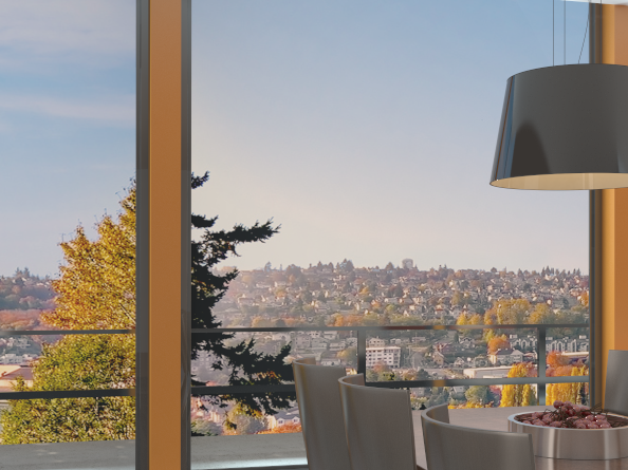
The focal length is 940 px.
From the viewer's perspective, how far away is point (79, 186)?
5.74 m

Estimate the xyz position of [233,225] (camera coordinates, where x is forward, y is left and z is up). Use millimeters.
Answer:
(5939, 509, 59)

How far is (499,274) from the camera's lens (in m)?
6.34

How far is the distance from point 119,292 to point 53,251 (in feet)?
1.51

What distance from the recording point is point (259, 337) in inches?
234

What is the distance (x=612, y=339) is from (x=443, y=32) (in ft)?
7.80

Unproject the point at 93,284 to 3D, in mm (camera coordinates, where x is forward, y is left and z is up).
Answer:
(5733, 1340, -304)

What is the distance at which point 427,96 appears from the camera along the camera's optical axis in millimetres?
6275

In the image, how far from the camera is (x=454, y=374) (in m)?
6.23

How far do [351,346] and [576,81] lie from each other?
345cm

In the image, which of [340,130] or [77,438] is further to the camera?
[340,130]

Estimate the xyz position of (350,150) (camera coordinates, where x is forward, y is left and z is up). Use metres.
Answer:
(6.13, -0.24, 0.55)

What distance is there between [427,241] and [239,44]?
1.76m

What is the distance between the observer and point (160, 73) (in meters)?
5.69

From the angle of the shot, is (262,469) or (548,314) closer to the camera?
(262,469)

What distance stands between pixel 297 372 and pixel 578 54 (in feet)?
13.2

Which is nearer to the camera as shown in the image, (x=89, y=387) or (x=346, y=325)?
(x=89, y=387)

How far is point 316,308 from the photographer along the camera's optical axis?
6.04 meters

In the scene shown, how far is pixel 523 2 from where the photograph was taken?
646 centimetres

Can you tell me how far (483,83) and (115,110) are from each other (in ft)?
8.00

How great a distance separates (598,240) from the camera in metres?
6.48
